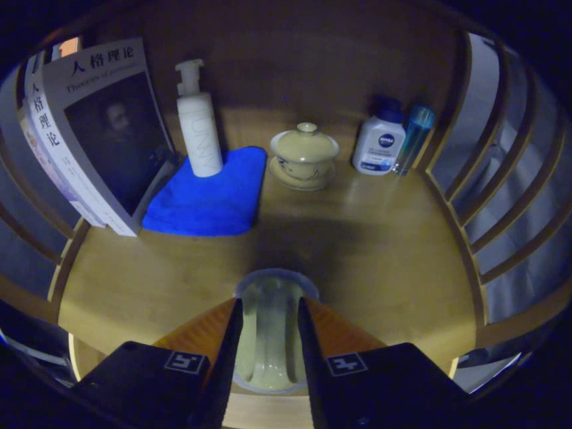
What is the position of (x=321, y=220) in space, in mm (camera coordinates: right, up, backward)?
(40, -7, -244)

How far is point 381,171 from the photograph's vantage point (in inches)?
11.39

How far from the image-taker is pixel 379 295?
183mm

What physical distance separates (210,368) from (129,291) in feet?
0.582

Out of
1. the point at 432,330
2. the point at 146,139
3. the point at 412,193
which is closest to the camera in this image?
the point at 432,330

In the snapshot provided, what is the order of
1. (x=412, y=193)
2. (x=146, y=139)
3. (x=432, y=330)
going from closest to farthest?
(x=432, y=330), (x=146, y=139), (x=412, y=193)

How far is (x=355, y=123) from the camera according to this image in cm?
26.2

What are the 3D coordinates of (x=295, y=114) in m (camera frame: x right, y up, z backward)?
(0.015, 0.153, -0.256)

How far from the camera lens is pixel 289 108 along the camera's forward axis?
0.814ft

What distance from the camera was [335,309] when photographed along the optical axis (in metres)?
0.176

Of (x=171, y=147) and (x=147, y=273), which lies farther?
(x=171, y=147)

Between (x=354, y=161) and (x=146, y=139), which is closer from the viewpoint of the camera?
(x=146, y=139)

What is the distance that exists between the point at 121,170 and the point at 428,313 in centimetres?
38.0

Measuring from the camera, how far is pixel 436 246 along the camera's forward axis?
0.220 m

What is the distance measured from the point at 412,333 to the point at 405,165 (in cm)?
27.0

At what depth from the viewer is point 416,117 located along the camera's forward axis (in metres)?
0.219

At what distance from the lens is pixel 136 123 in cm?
19.0

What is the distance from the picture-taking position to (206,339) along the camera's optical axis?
0.084 m

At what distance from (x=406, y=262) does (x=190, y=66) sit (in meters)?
0.351

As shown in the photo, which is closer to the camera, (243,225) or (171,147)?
(243,225)

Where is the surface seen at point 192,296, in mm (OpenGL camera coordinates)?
(-88, -90, -177)

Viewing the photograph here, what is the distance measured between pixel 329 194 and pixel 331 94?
152mm
